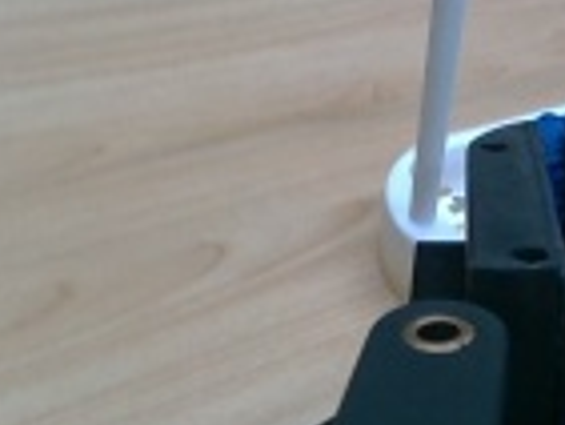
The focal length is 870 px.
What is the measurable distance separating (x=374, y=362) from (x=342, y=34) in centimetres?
32.0

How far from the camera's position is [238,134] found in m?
0.31

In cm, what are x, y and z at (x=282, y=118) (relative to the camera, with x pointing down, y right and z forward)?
(-3.5, 0.1, 32.4)

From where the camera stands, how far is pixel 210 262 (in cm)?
26.3

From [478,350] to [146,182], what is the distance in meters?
0.23

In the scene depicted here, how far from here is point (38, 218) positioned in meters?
0.28

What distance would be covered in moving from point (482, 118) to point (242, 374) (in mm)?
148

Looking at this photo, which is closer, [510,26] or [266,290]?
[266,290]

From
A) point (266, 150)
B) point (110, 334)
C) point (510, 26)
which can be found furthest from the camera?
point (510, 26)

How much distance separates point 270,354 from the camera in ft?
0.78

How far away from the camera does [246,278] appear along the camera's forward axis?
0.26m

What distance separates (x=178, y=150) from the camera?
307mm

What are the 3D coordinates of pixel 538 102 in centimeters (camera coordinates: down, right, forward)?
(-4.4, 10.2, 33.5)

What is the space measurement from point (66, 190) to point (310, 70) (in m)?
0.11

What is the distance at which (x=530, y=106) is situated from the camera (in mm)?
333

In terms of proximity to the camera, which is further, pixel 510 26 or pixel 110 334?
pixel 510 26

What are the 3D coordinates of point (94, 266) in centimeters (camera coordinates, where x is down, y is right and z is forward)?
(1.5, -5.1, 26.3)

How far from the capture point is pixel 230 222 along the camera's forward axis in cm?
27.8

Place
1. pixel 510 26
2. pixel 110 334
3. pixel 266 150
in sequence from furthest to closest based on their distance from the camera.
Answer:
1. pixel 510 26
2. pixel 266 150
3. pixel 110 334

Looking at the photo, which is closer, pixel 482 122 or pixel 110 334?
pixel 110 334

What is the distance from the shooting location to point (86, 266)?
0.26m

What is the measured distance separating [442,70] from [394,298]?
7.5cm

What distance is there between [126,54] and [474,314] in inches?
12.02
